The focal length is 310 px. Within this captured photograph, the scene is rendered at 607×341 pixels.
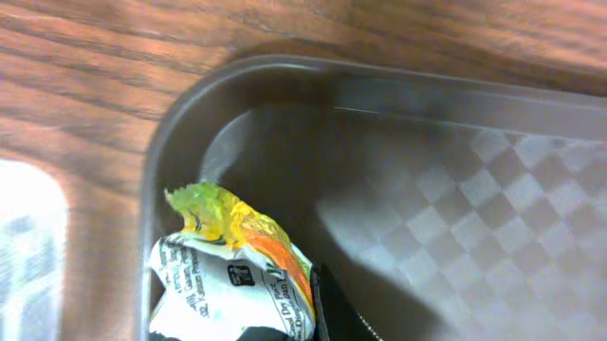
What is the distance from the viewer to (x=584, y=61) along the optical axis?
11.7 cm

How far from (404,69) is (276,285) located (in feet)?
0.298

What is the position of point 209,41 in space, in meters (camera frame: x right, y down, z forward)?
(-0.037, -0.049, 0.116)

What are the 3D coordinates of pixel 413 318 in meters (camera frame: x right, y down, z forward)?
(0.046, 0.063, 0.130)

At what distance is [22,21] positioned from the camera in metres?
0.115

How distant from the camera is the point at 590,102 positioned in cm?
11.7

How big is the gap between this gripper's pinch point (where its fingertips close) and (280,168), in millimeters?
45

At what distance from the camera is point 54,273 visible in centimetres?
11.9

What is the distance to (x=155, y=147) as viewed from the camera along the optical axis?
117 millimetres

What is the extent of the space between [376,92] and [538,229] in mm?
87

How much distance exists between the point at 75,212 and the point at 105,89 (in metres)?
0.051

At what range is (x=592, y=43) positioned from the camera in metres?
0.116

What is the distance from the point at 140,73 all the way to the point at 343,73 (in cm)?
7.8

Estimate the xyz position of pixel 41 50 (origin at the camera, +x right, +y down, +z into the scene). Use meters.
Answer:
(-0.101, -0.046, 0.116)

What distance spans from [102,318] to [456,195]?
6.18 inches

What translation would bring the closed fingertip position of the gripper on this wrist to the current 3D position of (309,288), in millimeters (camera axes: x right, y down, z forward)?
(2, -4, -17)

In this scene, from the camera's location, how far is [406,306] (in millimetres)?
129

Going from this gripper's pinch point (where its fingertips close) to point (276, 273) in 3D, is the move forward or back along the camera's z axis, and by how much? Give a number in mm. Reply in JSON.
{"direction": "back", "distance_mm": 18}

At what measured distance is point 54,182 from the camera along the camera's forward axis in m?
0.120

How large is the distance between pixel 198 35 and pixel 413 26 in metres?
0.081

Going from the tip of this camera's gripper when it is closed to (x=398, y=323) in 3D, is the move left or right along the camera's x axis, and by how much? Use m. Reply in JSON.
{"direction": "right", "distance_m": 0.040}

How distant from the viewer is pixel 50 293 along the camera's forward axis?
0.393ft
